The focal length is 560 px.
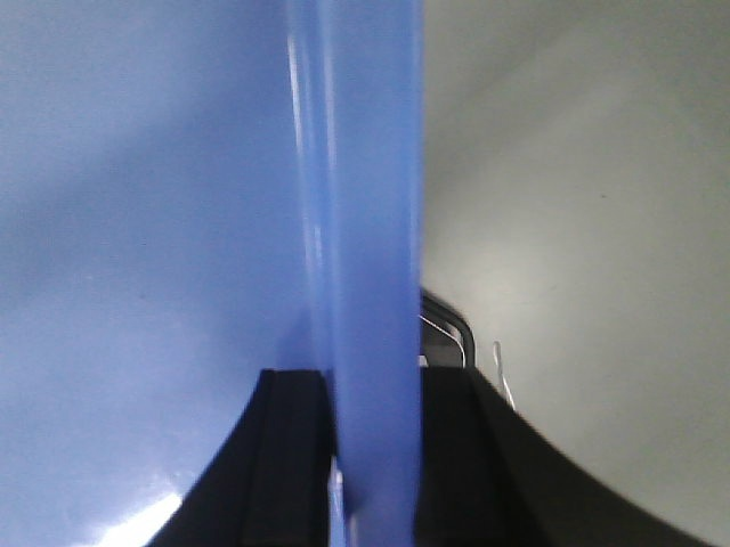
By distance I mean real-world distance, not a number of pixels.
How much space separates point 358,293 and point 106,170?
80mm

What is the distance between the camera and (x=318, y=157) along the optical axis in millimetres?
126

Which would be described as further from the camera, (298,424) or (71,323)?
(71,323)

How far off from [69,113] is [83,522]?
0.111 m

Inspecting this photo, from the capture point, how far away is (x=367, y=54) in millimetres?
79

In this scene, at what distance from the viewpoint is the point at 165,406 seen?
0.487ft

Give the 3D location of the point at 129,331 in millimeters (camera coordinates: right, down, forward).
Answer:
(-60, 20, 144)

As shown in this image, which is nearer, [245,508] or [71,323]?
[245,508]

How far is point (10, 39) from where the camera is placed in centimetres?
12.5

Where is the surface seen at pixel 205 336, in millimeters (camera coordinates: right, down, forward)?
(-41, 21, 144)

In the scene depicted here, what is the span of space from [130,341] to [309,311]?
46 mm

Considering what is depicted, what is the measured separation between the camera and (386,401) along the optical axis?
9.1 centimetres

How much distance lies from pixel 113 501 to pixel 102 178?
90 mm

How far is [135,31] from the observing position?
0.418 ft

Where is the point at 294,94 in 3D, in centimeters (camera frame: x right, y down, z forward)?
(-1.6, -3.8, 13.3)

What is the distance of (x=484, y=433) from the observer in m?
0.088

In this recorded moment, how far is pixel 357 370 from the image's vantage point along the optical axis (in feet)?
0.299

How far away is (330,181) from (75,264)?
8.4 cm

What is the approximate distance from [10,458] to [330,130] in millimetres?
133

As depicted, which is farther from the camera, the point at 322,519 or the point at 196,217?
the point at 196,217

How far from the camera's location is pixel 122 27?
0.128 meters
